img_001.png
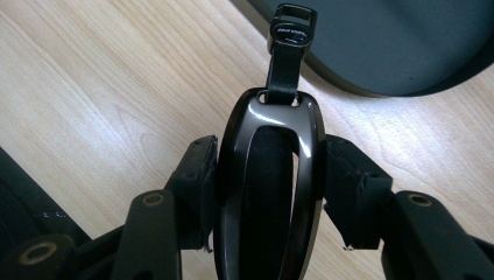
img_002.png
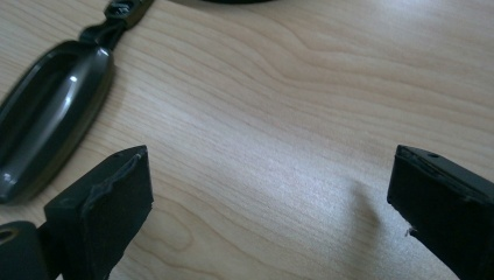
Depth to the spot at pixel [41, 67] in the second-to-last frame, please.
Roughly 20.7 cm from the viewpoint.
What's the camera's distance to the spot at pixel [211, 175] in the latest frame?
I'd say 11.5 cm.
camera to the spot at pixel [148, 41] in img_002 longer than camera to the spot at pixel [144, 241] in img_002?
yes
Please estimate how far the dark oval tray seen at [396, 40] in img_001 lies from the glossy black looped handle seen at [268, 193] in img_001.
Straight line: 16.5 cm.
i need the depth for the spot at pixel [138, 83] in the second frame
The spot at pixel [138, 83] in the second frame sits about 14.1 cm away.
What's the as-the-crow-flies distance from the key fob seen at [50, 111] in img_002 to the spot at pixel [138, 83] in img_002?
~4.3 cm
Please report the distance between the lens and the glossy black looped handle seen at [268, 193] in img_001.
Close to 8.3 cm.
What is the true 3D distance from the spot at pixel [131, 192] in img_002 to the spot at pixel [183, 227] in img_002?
About 4.1 cm.
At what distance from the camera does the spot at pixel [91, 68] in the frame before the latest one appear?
20.3 cm, roughly.
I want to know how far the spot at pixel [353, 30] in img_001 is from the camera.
18.2 cm, roughly.
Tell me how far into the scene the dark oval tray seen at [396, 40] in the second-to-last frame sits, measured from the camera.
Roughly 18.0 cm.
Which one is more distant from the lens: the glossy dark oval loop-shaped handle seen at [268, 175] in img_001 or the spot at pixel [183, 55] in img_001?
The spot at pixel [183, 55] in img_001, I'd say.
